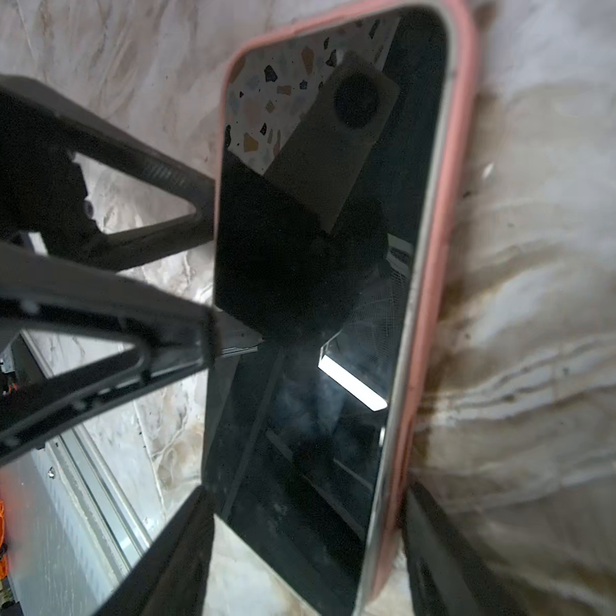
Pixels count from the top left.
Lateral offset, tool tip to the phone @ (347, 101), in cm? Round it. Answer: Roughly 1 centimeter right for the phone @ (347, 101).
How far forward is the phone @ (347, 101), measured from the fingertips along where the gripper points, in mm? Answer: 29 millimeters forward.
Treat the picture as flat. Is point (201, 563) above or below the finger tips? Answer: In the picture, point (201, 563) is below the finger tips.
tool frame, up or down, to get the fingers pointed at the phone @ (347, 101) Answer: You'd move up.
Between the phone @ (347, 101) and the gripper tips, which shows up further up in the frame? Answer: The phone @ (347, 101) is further up in the frame.
